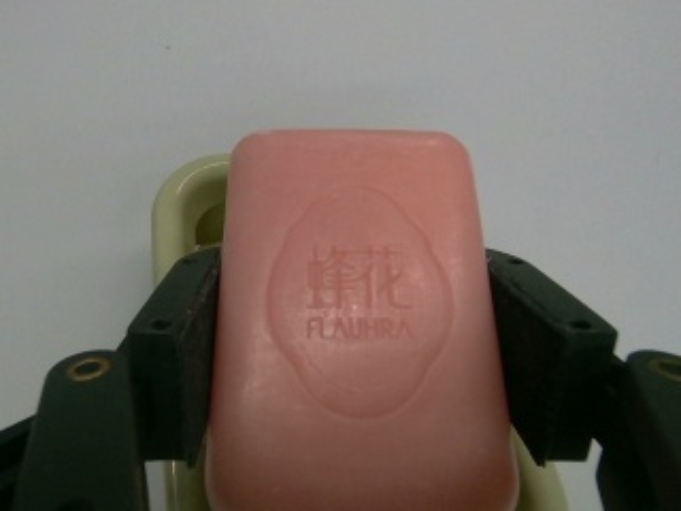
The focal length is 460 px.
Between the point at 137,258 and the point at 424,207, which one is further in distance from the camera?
the point at 137,258

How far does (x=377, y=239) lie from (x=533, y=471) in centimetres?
6.5

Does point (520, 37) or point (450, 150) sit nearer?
point (450, 150)

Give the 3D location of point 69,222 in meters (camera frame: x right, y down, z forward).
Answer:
(-0.094, -0.011, 0.152)

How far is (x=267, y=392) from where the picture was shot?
74 mm

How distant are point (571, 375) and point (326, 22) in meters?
0.195

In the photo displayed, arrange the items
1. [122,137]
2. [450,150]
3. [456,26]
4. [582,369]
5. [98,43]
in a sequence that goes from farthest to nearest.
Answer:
[456,26] → [98,43] → [122,137] → [450,150] → [582,369]

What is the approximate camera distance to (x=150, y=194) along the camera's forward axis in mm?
161

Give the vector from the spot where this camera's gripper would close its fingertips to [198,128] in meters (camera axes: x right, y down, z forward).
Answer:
(-0.055, -0.057, 0.064)

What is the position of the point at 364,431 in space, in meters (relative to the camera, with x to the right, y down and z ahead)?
(0.004, 0.028, 0.074)

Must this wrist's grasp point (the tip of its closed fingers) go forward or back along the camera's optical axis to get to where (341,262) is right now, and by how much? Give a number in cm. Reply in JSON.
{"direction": "back", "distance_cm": 3.1}

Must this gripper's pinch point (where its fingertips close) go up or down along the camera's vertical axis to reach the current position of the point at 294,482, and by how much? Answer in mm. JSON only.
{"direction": "down", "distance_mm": 27}

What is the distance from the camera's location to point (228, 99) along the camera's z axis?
0.613 feet

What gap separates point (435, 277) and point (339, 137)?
33 mm

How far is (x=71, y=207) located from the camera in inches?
6.08

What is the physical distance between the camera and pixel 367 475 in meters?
0.071

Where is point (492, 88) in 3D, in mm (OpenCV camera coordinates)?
(66, -73, 208)

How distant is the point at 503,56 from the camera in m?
0.218

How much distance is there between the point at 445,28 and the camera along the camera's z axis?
22.3 cm

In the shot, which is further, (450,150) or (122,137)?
(122,137)

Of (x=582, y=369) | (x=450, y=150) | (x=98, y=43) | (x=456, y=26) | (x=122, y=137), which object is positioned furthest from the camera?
(x=456, y=26)

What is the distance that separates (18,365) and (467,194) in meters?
0.133

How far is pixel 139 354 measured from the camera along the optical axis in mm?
67

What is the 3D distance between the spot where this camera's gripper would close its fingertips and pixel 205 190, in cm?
5.1

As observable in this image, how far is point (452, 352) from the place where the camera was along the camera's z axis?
0.080m

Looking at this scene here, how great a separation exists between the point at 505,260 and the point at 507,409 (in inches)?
1.12
